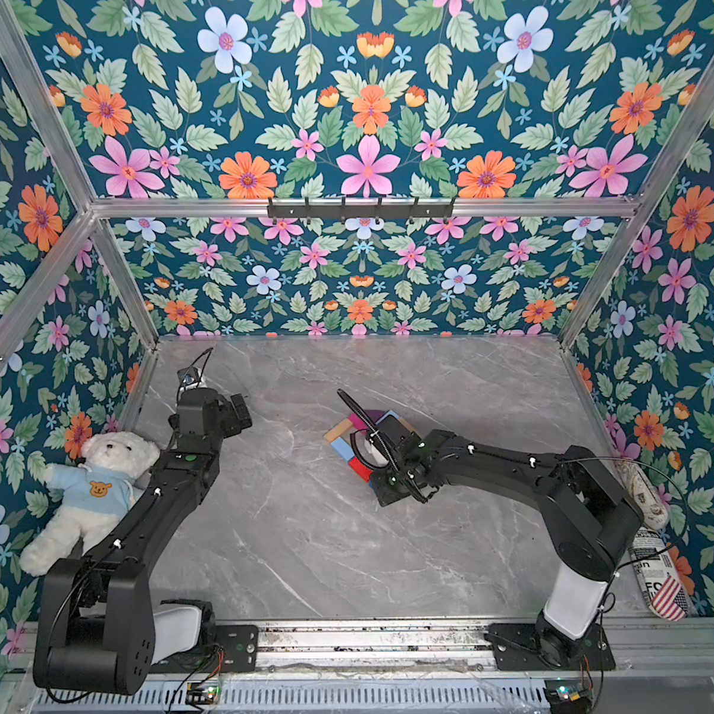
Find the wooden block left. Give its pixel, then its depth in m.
(330, 437), 1.007 m
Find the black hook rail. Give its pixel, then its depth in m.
(284, 206), 0.939 m
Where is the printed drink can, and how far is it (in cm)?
(662, 579), 79.6 cm
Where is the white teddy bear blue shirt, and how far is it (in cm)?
(93, 491), 84.9 cm
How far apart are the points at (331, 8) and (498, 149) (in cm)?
39.3
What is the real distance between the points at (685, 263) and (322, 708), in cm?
104.3
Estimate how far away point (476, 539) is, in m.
0.877
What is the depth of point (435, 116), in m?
0.822
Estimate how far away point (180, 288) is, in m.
1.138
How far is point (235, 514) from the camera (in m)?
0.917
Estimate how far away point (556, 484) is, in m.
0.522
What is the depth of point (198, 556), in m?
0.859
